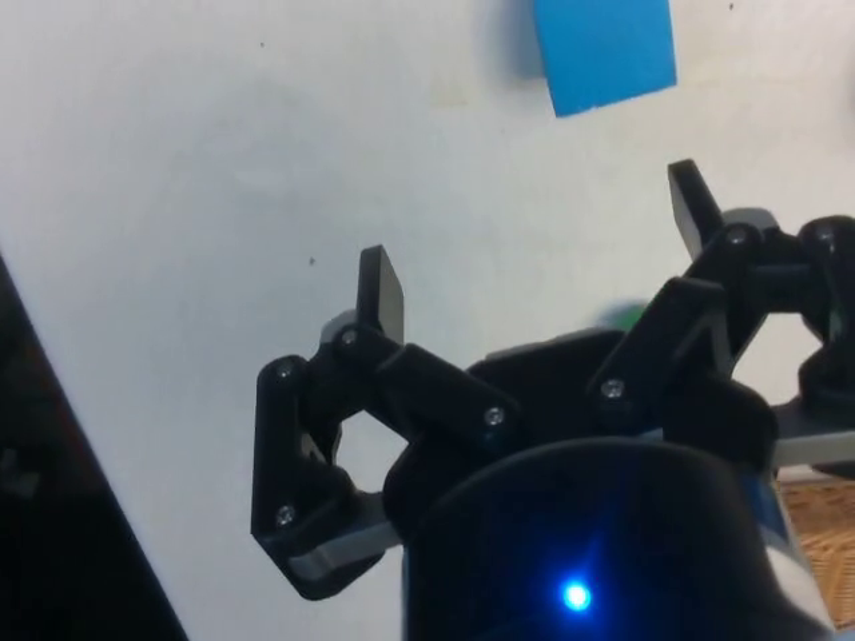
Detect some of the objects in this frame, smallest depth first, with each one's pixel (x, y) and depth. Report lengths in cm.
blue block: [595, 52], 32.0 cm
green object: [624, 317], 45.4 cm

